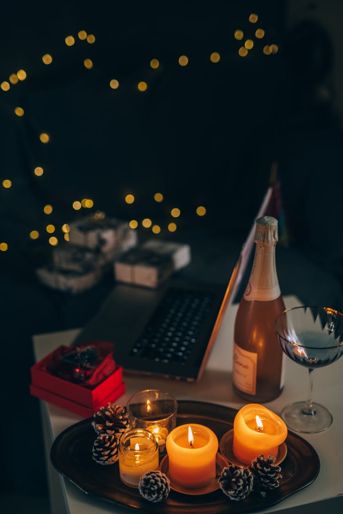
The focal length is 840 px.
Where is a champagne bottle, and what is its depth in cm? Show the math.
Pixel: (260, 323)
Edges: (255, 401), (266, 216)
Size in the image = sqrt((266 - 255)^2 + (401 - 216)^2) = 185 px
Physical size ≈ 28.8 cm
Distance from the camera = focal length * physical size / size in the image = 840 * 28.8 / 185 = 130.8 cm
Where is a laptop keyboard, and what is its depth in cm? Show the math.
Pixel: (173, 326)
Edges: (147, 358), (202, 291)
Size in the image = sqrt((202 - 147)^2 + (358 - 291)^2) = 87 px
Physical size ≈ 15.5 cm
Distance from the camera = focal length * physical size / size in the image = 840 * 15.5 / 87 = 149.7 cm
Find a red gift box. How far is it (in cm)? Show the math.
Pixel: (77, 391)
Edges: (32, 382), (124, 384)
Size in the image = sqrt((124 - 32)^2 + (384 - 382)^2) = 92 px
Physical size ≈ 14.5 cm
Distance from the camera = focal length * physical size / size in the image = 840 * 14.5 / 92 = 132.4 cm
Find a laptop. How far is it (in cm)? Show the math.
Pixel: (168, 320)
Edges: (72, 344), (271, 194)
Size in the image = sqrt((271 - 72)^2 + (344 - 194)^2) = 249 px
Physical size ≈ 45.2 cm
Distance from the camera = focal length * physical size / size in the image = 840 * 45.2 / 249 = 152.5 cm
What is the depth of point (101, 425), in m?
1.224
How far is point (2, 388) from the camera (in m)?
1.783
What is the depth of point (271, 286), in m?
1.295
